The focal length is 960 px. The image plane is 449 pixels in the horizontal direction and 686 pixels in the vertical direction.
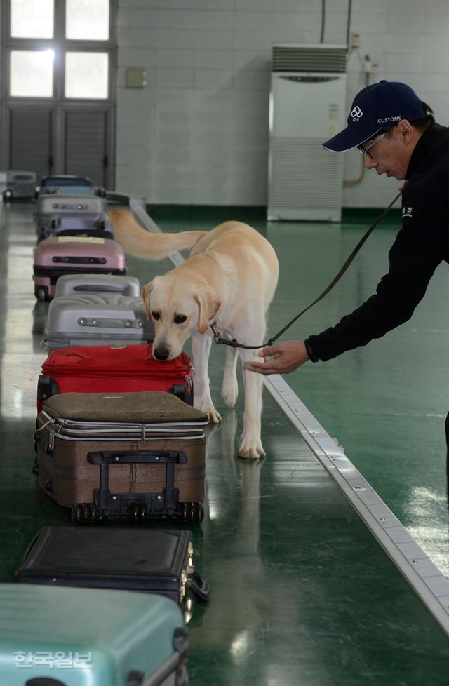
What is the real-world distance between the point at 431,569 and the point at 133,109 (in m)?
15.3

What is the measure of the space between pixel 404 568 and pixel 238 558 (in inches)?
19.5

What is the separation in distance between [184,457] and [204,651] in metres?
0.90

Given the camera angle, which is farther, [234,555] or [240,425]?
[240,425]

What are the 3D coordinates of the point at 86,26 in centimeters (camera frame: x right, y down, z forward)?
(-243, -559, 1702)

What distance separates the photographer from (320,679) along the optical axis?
7.27ft

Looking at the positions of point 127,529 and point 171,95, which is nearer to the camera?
point 127,529

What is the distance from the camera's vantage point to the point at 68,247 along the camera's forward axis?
294 inches

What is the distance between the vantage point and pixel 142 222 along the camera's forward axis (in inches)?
502

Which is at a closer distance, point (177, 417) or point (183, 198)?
point (177, 417)

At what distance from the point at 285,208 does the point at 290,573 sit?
1452 centimetres

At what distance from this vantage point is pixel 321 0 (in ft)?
55.7

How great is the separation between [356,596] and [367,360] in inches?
142

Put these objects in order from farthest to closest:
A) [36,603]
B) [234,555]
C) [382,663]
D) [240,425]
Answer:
[240,425], [234,555], [382,663], [36,603]

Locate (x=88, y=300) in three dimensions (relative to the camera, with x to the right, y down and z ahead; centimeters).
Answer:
(-68, -21, 480)

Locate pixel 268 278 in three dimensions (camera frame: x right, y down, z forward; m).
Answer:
(0.19, -0.29, 4.27)

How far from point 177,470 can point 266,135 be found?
14.8 metres

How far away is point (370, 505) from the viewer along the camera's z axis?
133 inches

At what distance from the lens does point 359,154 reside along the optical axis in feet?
57.3

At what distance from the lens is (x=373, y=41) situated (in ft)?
55.8

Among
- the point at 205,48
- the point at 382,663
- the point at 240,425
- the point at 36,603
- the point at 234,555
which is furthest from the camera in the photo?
the point at 205,48

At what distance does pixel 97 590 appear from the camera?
1739 mm

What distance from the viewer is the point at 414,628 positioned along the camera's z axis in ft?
8.14
